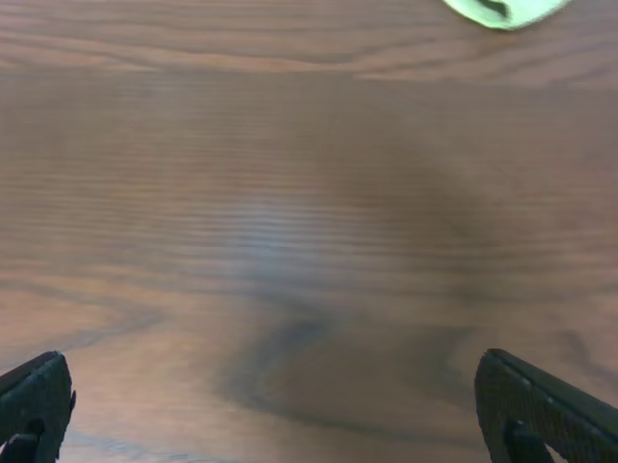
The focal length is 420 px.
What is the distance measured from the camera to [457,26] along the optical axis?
0.339 meters

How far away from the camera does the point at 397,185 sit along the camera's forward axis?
0.263 metres

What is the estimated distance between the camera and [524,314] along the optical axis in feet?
0.765

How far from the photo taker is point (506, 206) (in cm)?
26.4

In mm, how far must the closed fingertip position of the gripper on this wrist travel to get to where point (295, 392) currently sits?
115

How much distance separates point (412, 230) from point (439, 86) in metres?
0.121

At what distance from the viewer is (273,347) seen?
210mm

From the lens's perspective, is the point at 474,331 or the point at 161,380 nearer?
the point at 161,380

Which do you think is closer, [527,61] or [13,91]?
[13,91]

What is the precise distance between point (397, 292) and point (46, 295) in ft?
0.614

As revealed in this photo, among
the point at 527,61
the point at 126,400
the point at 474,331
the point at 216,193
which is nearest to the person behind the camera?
the point at 126,400

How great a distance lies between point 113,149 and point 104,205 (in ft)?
0.134

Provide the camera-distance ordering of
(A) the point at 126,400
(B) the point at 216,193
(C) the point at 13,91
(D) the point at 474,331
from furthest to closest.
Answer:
(C) the point at 13,91 > (B) the point at 216,193 > (D) the point at 474,331 > (A) the point at 126,400

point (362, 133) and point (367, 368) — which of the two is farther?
point (362, 133)

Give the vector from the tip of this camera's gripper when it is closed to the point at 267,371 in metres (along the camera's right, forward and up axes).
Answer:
(-0.011, 0.110, -0.034)

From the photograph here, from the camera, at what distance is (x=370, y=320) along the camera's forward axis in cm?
22.2

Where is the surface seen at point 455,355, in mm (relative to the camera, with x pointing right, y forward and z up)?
(73, 219, -63)

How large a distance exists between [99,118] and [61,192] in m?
0.059

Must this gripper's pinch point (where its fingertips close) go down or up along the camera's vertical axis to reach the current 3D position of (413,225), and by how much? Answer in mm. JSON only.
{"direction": "up", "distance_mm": 38}

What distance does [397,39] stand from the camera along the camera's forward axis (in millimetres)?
326

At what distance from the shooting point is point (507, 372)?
3.46 inches

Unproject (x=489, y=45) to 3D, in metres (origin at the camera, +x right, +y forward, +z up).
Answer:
(0.137, 0.332, 0.142)

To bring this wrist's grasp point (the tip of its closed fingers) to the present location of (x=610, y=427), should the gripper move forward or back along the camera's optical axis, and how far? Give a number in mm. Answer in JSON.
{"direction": "back", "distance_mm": 29}

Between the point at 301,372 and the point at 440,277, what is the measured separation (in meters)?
0.093

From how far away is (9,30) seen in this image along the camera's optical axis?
29.5 cm

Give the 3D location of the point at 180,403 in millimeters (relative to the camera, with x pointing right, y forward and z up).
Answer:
(-61, 193, -82)
